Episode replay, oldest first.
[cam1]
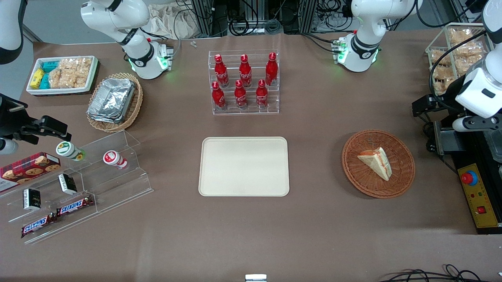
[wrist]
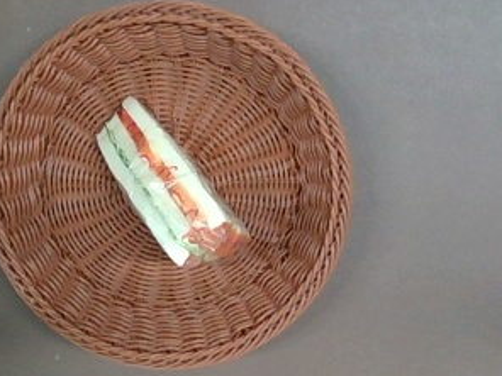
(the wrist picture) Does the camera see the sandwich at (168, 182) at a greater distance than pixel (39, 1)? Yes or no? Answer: No
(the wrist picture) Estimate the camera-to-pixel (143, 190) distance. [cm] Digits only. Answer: 48.0
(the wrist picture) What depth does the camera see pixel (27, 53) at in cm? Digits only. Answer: 55.3
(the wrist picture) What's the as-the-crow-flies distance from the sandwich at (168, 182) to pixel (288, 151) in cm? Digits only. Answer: 13.0
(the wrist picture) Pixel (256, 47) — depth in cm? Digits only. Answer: 50.3
